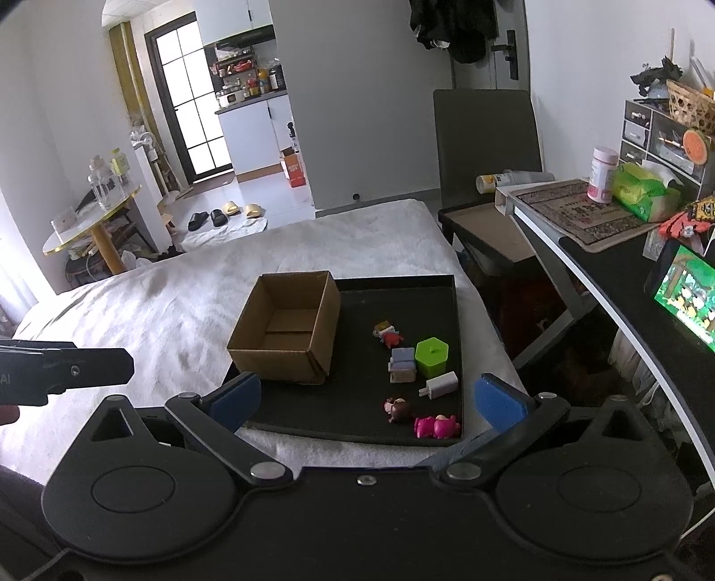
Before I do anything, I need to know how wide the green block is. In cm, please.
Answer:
I'd say 4.4 centimeters.
